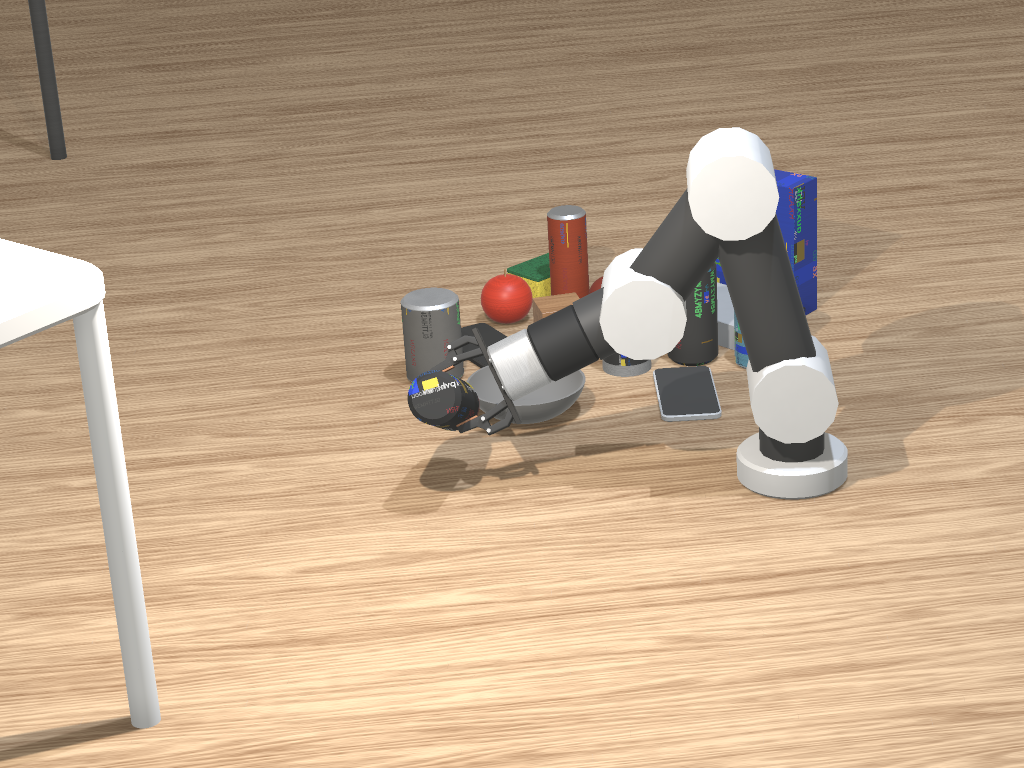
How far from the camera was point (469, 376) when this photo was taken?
2827 mm

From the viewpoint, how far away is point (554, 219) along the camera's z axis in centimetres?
298.0

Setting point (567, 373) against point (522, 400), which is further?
point (522, 400)

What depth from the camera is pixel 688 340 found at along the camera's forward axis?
2797mm

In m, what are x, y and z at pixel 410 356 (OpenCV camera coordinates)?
(-0.129, -0.035, 2.796)

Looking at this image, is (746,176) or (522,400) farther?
(522,400)

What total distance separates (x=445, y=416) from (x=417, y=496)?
0.135 m

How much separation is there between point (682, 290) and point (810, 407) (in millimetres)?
190

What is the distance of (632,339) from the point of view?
7.954ft

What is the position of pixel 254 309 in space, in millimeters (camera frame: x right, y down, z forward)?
(-362, -105, 3093)

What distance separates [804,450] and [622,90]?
1.683 metres

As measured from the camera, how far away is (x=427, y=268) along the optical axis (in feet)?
10.520

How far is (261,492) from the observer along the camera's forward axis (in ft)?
8.351

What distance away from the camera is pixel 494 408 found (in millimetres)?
2472

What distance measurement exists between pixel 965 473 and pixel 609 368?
0.515 metres

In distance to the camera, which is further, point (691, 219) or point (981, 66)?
point (981, 66)

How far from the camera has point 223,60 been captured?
4381mm

